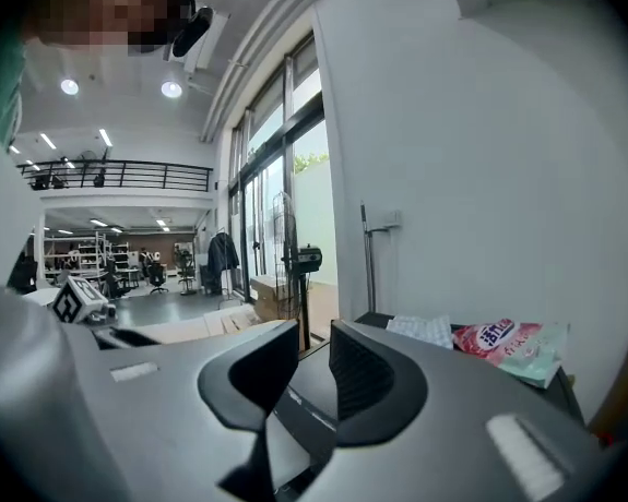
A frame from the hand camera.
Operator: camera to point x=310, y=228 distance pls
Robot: 5.4 ft.
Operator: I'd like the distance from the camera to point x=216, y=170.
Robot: 11.4 ft.
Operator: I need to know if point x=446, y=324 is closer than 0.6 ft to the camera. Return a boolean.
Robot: False
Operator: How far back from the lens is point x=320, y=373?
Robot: 1.1 ft.
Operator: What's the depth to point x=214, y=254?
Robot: 9.1 ft.
